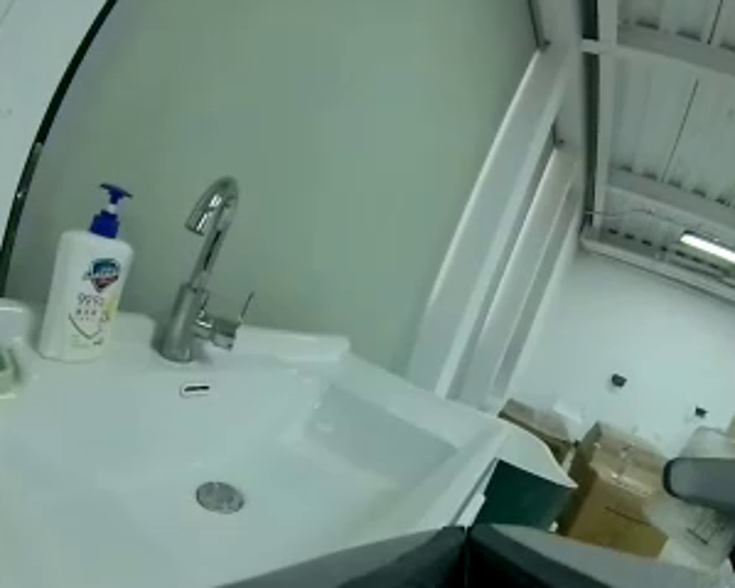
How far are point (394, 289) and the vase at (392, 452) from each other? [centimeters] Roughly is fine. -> I don't see a vase.
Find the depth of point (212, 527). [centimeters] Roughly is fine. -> Looks like 43 cm.
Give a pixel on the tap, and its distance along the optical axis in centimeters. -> (205, 266), 55 cm
